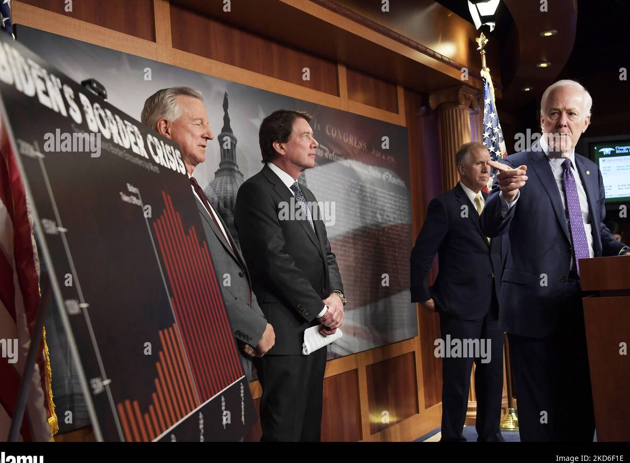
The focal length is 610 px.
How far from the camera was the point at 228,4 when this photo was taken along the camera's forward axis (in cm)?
313

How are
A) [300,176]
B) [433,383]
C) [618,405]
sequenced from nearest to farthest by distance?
1. [618,405]
2. [300,176]
3. [433,383]

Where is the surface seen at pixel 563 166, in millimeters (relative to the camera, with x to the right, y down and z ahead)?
(935, -245, 2316)

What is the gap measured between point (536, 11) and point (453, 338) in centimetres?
231

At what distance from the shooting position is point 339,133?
13.2ft

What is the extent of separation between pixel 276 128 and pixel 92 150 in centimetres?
184

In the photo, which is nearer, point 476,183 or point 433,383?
point 476,183

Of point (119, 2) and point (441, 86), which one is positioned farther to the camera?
point (441, 86)

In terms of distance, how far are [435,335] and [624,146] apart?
2557 millimetres

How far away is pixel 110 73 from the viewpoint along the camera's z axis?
8.46 feet

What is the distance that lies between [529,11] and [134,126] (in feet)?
12.1

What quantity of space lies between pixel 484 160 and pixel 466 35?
1758mm

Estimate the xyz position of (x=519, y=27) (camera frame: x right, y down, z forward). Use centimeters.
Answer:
(150, -150, 453)

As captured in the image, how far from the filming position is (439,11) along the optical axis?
4.79m

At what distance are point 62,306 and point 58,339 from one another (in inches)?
58.2

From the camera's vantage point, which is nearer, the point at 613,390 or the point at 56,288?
the point at 56,288

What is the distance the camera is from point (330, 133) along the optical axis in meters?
3.93

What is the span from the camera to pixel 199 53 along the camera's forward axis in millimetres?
3139

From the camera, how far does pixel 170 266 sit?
129 cm

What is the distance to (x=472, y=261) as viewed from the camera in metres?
3.77

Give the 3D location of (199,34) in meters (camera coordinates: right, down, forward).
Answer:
(-0.59, -1.02, 3.15)

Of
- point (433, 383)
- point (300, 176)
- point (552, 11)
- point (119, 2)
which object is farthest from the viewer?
point (433, 383)

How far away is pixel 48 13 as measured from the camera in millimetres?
2409
